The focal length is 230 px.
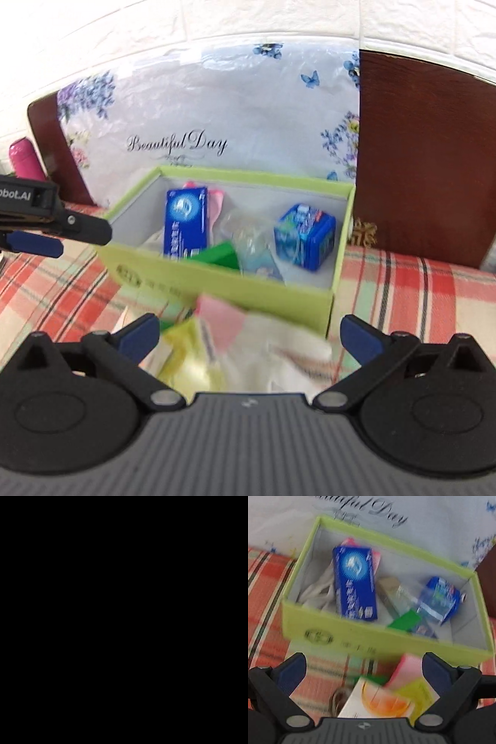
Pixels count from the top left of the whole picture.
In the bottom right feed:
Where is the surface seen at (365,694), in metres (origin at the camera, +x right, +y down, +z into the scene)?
(-0.006, 0.074, 0.216)

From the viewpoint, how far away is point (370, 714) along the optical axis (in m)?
0.213

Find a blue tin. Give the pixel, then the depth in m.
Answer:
(439, 599), 0.334 m

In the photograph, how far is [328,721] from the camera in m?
0.063

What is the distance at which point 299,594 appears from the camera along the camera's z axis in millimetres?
300

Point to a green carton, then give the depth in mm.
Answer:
(405, 621), 279 mm

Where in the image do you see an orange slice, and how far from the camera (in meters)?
(382, 702), 0.214 meters

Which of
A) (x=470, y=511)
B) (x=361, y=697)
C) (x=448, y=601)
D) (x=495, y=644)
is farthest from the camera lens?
(x=495, y=644)

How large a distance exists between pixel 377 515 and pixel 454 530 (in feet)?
0.379

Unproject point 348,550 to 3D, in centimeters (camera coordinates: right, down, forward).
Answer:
(-3.2, -9.6, 29.8)

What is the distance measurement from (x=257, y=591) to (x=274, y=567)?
0.180 ft

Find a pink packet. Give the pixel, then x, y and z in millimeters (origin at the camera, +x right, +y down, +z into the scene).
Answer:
[409, 665], at (47, 57, 274)

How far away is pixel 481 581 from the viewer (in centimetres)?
37.9

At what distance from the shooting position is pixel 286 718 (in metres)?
0.063

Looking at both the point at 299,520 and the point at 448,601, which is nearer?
the point at 299,520

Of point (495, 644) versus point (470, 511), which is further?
point (495, 644)

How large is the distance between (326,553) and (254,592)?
0.128 metres

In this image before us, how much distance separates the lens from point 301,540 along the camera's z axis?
1.076 feet

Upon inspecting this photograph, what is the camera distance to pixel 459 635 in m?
0.348

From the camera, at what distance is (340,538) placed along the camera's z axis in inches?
12.44

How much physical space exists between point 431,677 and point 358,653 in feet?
0.564

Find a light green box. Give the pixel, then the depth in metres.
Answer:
(337, 635), 0.250 metres

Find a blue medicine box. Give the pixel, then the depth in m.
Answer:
[355,584], 0.300 m
